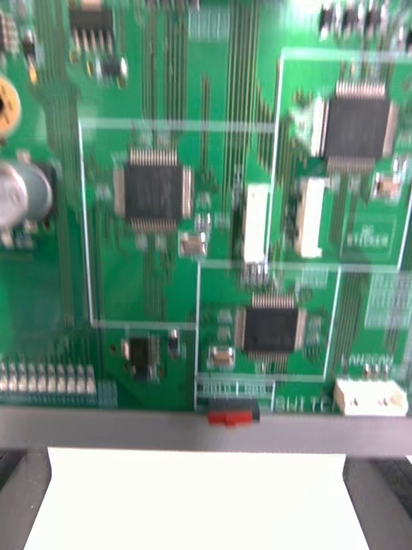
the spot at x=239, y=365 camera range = 6.7 cm
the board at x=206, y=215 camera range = 5.9 cm
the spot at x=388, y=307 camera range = 6.4 cm
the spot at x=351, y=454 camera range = 7.4 cm
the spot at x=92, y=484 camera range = 24.3 cm
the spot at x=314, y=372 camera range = 6.8 cm
